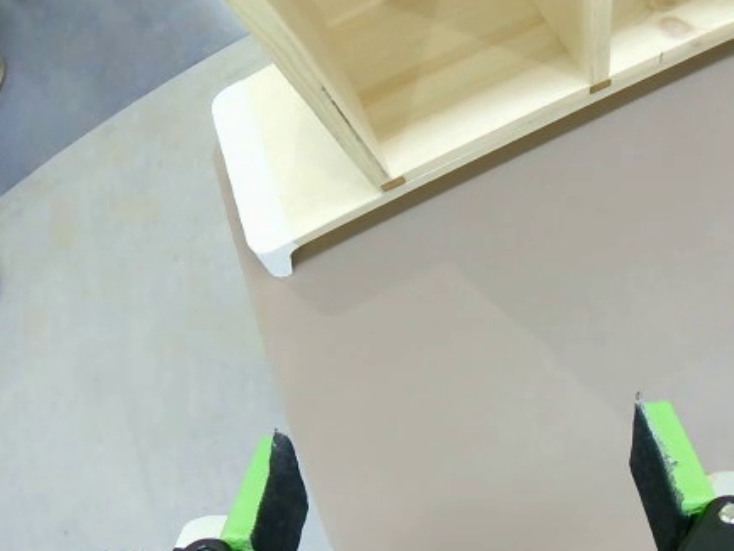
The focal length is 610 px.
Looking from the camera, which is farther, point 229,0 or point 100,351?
point 100,351

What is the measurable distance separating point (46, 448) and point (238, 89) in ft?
5.030

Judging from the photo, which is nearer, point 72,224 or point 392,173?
point 392,173

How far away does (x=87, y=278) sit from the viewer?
173.5cm

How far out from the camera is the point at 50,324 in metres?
1.746

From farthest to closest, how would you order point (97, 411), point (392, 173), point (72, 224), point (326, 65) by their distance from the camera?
1. point (72, 224)
2. point (97, 411)
3. point (392, 173)
4. point (326, 65)

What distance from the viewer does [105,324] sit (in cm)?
167.1

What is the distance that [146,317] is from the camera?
163.0 cm

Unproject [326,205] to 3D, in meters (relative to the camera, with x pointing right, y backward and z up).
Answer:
(-0.035, -0.522, 0.059)

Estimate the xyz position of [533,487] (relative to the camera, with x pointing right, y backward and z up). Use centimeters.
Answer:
(13.2, -46.4, -17.2)

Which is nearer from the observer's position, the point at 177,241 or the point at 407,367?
the point at 407,367

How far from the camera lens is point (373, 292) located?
1.800 feet

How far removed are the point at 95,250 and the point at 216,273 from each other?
0.463 m

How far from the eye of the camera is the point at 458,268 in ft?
1.738

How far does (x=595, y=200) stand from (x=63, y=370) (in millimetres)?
1662

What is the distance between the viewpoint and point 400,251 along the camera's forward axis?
21.65 inches

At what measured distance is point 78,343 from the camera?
1688 mm

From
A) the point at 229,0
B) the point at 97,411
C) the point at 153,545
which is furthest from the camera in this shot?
the point at 97,411

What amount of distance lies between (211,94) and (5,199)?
0.915 metres

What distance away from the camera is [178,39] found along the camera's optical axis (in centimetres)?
185.7

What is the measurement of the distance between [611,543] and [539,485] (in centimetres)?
7.7

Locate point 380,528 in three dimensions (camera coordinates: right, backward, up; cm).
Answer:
(1.0, -49.3, -21.5)

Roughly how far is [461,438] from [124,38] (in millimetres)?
1993
